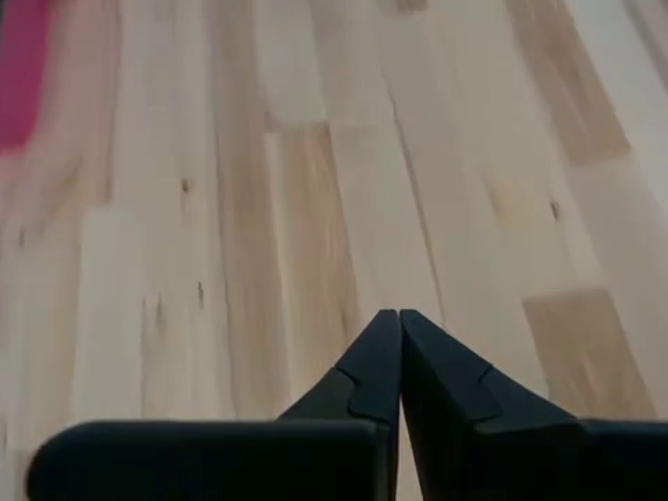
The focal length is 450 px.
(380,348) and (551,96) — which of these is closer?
(380,348)

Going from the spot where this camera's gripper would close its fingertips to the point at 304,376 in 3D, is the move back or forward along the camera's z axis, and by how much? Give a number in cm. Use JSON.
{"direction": "forward", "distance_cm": 14.0}

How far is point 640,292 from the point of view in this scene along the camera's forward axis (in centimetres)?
22.9

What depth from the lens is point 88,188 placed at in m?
0.32

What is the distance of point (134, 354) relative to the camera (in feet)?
0.89

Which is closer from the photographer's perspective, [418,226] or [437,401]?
[437,401]

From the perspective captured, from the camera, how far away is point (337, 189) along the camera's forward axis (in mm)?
286

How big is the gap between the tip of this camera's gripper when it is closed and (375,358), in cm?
3.2

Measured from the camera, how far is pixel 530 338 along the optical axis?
23.2 cm

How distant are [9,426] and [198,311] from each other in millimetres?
127

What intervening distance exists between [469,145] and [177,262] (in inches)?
7.79

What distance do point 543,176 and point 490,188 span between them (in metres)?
0.03

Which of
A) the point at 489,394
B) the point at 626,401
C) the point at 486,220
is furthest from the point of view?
the point at 486,220

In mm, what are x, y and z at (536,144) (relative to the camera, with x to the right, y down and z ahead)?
(125, -66, 272)

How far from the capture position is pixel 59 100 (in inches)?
14.19

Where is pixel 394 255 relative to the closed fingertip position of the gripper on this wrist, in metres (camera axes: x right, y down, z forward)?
(0.019, -0.017, 0.155)

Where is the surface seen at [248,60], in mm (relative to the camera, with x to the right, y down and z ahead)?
(-63, -141, 340)

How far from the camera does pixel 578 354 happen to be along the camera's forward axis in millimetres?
225

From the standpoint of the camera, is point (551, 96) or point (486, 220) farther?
point (551, 96)

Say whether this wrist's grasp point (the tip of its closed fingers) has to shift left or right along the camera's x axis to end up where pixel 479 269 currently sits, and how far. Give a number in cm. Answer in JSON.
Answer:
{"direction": "right", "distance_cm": 6.6}

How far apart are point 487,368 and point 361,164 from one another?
228mm

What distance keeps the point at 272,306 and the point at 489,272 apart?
0.13 metres

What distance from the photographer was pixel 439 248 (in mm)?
260

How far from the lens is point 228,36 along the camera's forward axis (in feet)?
1.16

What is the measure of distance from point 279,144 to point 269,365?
0.15 metres

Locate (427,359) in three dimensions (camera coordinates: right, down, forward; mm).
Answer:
(16, 19, 77)

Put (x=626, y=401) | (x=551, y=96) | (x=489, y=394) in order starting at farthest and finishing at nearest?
(x=551, y=96), (x=626, y=401), (x=489, y=394)
